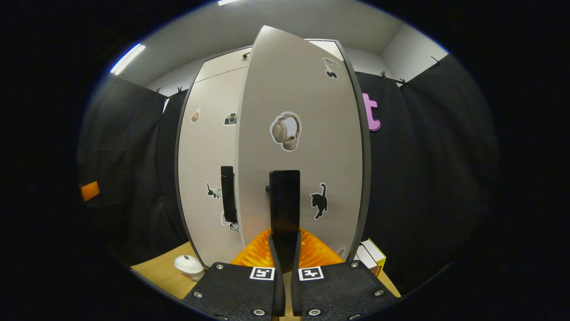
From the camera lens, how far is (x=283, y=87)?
6.30 inches

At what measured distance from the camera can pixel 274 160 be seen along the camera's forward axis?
15.2 centimetres

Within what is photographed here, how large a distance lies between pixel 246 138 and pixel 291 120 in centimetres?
6.4

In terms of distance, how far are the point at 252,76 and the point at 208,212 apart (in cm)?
36.9

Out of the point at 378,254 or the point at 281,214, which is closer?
the point at 281,214

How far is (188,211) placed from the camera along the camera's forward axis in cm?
33.9

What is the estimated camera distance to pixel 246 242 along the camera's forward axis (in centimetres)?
12.6

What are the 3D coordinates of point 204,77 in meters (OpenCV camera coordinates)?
(-0.282, -0.335, 0.343)

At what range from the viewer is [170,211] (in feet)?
2.616

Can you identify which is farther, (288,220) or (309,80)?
(309,80)

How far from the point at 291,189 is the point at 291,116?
99 mm

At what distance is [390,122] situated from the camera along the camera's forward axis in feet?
2.236

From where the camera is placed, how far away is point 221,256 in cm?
33.0

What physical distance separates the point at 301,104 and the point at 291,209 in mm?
144

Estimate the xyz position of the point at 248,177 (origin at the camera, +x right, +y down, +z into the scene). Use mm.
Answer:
(-36, 15, 134)

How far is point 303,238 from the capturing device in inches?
4.56

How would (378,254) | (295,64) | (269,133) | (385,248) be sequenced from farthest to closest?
(385,248), (378,254), (295,64), (269,133)

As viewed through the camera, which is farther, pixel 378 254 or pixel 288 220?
pixel 378 254

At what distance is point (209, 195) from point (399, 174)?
94.4 centimetres

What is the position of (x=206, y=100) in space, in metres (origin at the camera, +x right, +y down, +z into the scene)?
(-0.233, -0.212, 0.332)

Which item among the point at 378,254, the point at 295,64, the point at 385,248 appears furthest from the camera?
the point at 385,248

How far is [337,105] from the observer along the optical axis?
0.687 feet

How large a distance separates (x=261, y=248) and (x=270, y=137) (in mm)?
124
